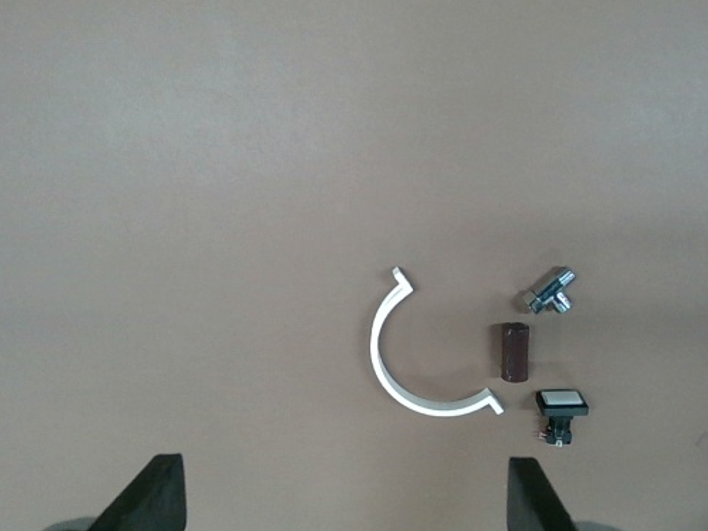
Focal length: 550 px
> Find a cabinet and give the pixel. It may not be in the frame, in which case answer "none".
none
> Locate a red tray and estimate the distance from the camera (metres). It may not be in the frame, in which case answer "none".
none
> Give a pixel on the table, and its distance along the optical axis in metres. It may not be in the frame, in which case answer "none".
(x=345, y=470), 0.649m
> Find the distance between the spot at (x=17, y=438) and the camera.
About 0.668m
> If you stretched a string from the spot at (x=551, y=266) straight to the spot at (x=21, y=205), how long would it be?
About 0.582m
